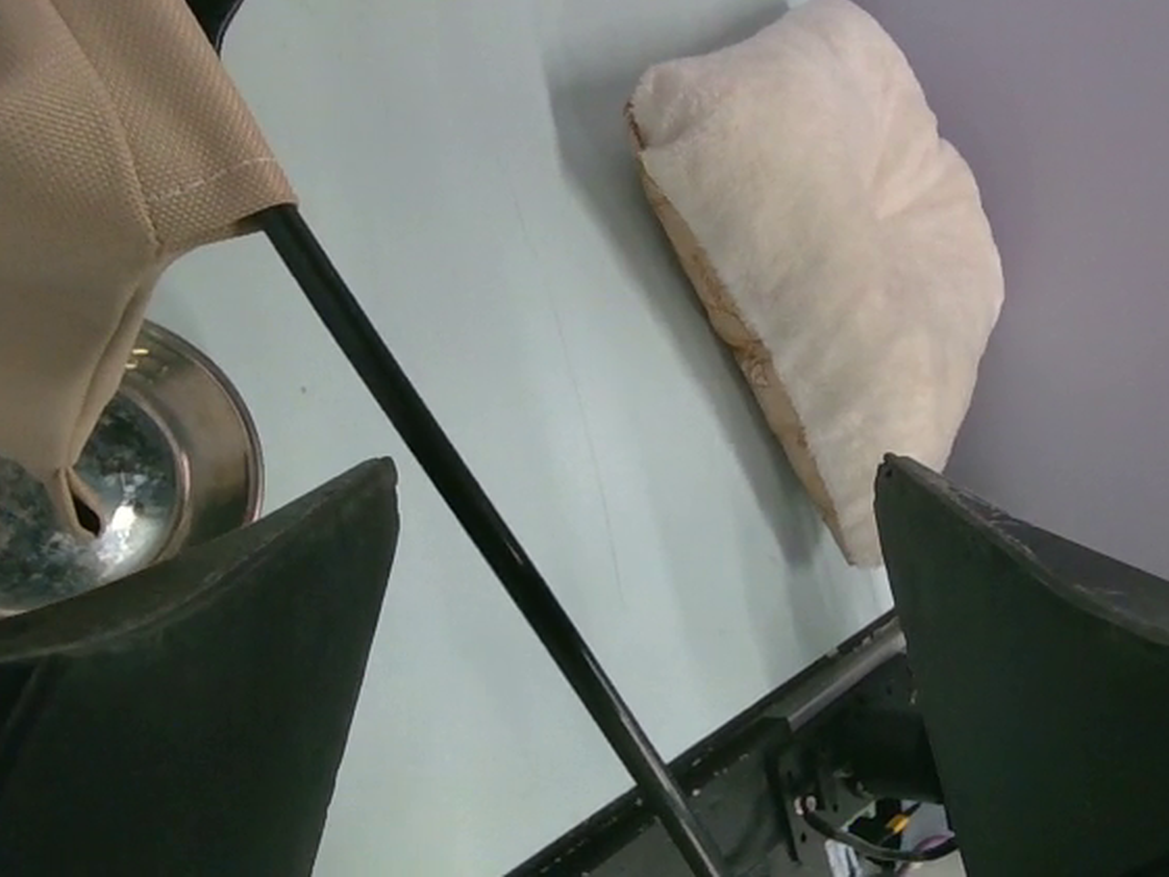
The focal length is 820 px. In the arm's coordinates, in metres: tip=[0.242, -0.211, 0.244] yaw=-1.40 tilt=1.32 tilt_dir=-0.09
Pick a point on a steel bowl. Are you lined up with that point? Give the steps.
Steel bowl: pixel (169, 461)
Where the gripper would land if lowered vertically: (200, 575)
Error right in the image ~ -0.018 m
Error up in the image ~ 0.041 m
Image right, in the arm's axes = (cos(yaw), sin(yaw)) = (cos(-1.40), sin(-1.40)) = (0.170, -0.985)
Image up, in the arm's axes = (-sin(yaw), cos(yaw)) = (0.985, 0.170)
Move = error right * image right + error up * image up = -0.018 * (0.170, -0.985) + 0.041 * (0.985, 0.170) = (0.037, 0.025) m
Target = tip + move = (0.242, -0.211) + (0.037, 0.025) = (0.279, -0.186) m
Length of the move = sqrt(0.037**2 + 0.025**2) = 0.045 m
Lined up (within 0.02 m)? 0.045 >= 0.02, so no
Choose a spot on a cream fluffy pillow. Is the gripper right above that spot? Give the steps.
Cream fluffy pillow: pixel (817, 209)
Where the gripper would land if lowered vertically: (200, 575)
Error right in the image ~ 0.271 m
Error up in the image ~ 0.223 m
Image right, in the arm's axes = (cos(yaw), sin(yaw)) = (cos(-1.40), sin(-1.40)) = (0.170, -0.985)
Image up, in the arm's axes = (-sin(yaw), cos(yaw)) = (0.985, 0.170)
Move = error right * image right + error up * image up = 0.271 * (0.170, -0.985) + 0.223 * (0.985, 0.170) = (0.266, -0.229) m
Target = tip + move = (0.242, -0.211) + (0.266, -0.229) = (0.508, -0.440) m
Length of the move = sqrt(0.266**2 + (-0.229)**2) = 0.351 m
Lined up (within 0.02 m)? 0.351 >= 0.02, so no
